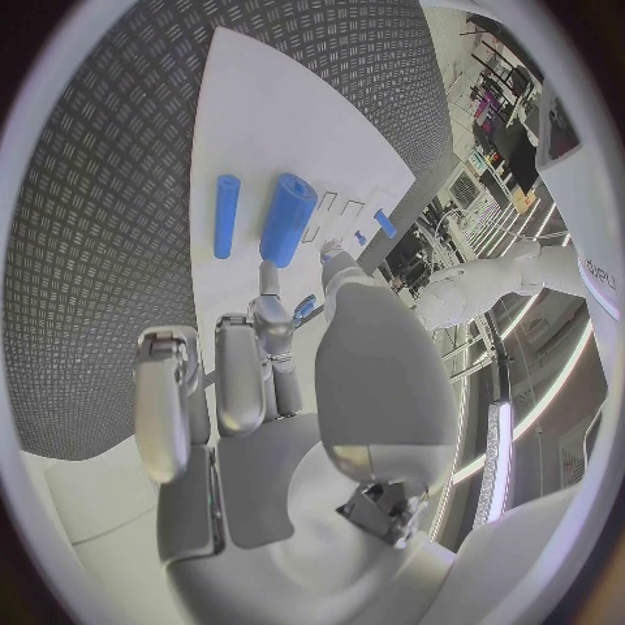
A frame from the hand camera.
Prompt: Give the depth of the surface at (205, 197) relative to the camera.
Response: About 9.4 centimetres.

Prompt: Give the depth of the surface at (223, 197) relative to the camera.
Response: About 8.8 centimetres.

Prompt: Give the depth of the surface at (305, 119) relative to the camera.
Response: About 9.4 centimetres.

Prompt: Give the depth of the surface at (324, 142) relative to the camera.
Response: About 11.8 centimetres.

Prompt: Give the depth of the surface at (251, 292) relative to the camera.
Response: About 21.9 centimetres.

Prompt: Give the depth of the surface at (335, 149) relative to the camera.
Response: About 12.9 centimetres.

Prompt: Distance of the surface at (323, 119) from the lens?
Response: About 10.0 centimetres.

